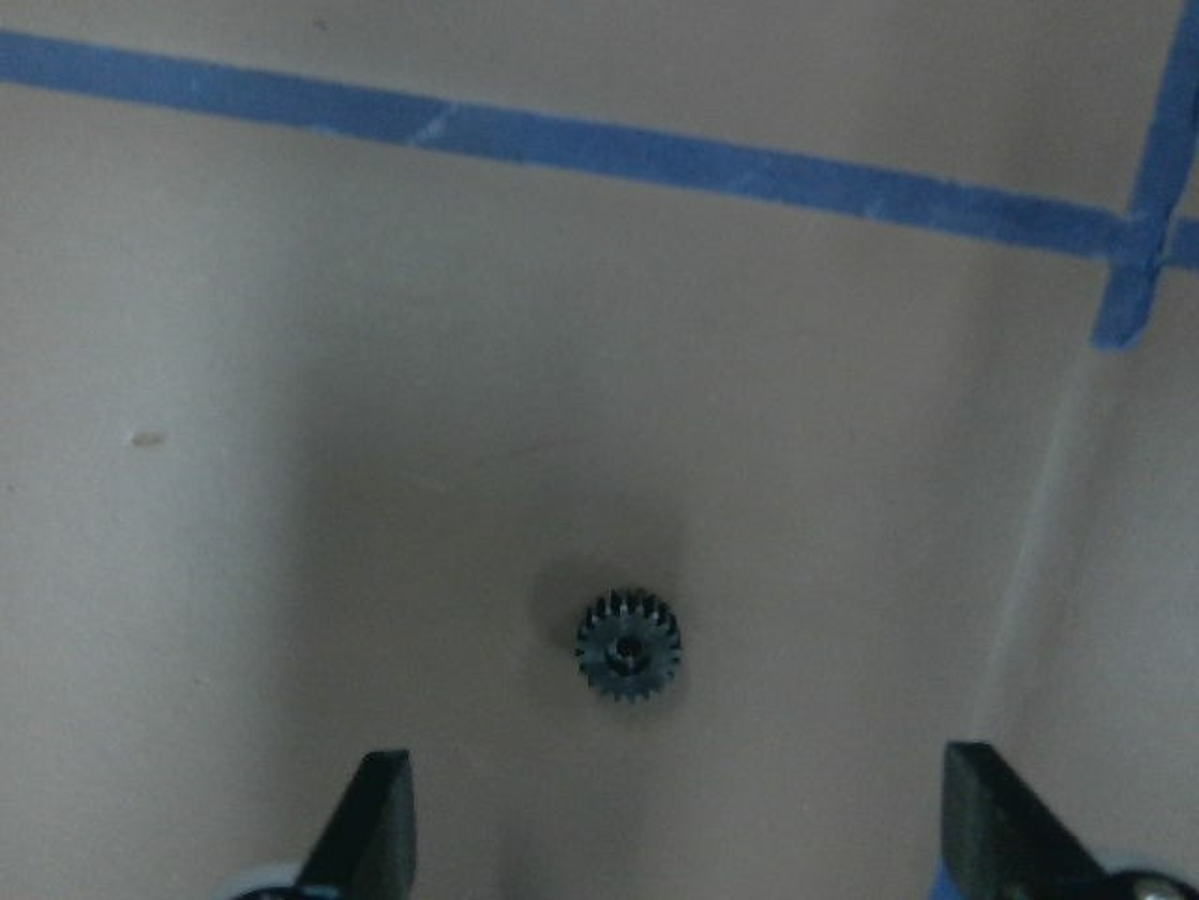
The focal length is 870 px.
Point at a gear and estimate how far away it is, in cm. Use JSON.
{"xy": [630, 645], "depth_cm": 18.2}
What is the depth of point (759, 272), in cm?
17.3
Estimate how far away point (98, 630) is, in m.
0.194
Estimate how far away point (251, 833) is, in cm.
20.2
